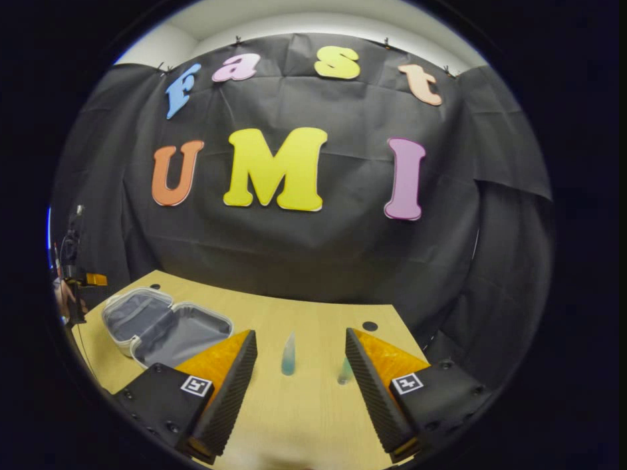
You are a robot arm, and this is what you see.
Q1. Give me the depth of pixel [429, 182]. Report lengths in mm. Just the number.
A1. 694

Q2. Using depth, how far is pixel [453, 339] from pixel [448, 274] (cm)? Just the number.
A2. 44.0

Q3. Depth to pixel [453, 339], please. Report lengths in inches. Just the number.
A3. 30.7

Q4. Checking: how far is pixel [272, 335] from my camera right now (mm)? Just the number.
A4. 535

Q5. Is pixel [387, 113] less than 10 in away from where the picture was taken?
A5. No.

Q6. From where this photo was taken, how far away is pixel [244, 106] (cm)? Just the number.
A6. 65.5

